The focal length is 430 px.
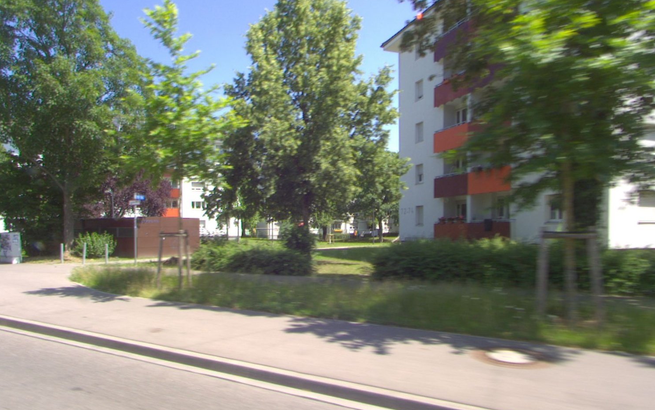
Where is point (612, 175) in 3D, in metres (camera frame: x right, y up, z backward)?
(3.78, 0.36, -6.04)

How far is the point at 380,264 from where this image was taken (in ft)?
38.4

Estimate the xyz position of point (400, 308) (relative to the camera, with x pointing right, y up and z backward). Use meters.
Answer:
(1.13, -1.55, -6.72)

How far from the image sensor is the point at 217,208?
1826 centimetres

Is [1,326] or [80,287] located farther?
[80,287]

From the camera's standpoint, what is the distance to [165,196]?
37.1 meters

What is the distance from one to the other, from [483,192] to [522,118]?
1790 cm

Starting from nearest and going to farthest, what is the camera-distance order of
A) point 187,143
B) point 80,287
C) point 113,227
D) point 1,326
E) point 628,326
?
1. point 628,326
2. point 1,326
3. point 187,143
4. point 80,287
5. point 113,227

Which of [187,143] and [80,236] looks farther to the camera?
[80,236]

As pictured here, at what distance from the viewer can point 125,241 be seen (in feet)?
76.9

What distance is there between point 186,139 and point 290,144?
5895 mm

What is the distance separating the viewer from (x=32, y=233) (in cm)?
2141

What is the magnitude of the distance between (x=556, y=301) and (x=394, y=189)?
444 inches

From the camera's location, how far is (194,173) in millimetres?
10502

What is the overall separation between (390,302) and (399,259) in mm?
4376

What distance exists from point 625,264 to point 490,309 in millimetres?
4652

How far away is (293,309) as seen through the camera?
7.25m

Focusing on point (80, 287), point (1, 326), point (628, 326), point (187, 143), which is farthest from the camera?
point (80, 287)

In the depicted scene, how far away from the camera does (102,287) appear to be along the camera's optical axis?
32.8ft

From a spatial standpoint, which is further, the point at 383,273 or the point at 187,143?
the point at 383,273

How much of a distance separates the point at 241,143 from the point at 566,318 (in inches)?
549

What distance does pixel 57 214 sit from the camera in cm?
2226

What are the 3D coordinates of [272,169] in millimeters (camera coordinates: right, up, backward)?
(-2031, 1223, -15754)
